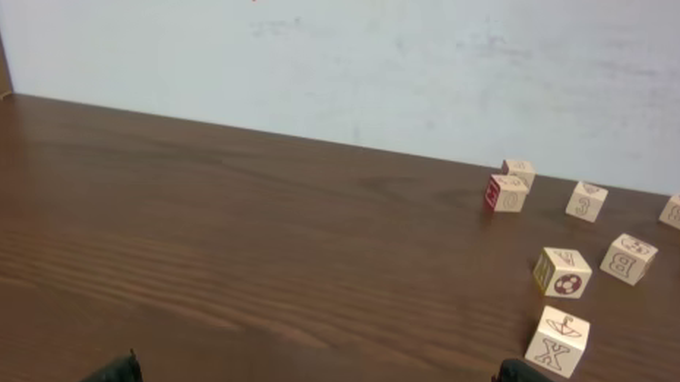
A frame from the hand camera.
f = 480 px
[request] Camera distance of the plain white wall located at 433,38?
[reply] The camera is separated from the plain white wall located at 433,38 by 546 millimeters.
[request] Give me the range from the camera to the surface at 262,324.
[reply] From the lens, the surface at 262,324 is about 330 millimeters away.
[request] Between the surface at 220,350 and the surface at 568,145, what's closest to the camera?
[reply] Between the surface at 220,350 and the surface at 568,145, the lens is nearest to the surface at 220,350.
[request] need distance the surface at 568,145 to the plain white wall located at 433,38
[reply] A string stretched from the surface at 568,145 to the plain white wall located at 433,38 would measure 206 millimeters.
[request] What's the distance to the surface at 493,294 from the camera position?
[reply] The surface at 493,294 appears at a camera distance of 387 millimeters.
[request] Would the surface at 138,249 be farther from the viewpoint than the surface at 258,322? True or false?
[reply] True.
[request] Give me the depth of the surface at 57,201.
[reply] The distance from the camera to the surface at 57,201 comes out to 438 millimeters.
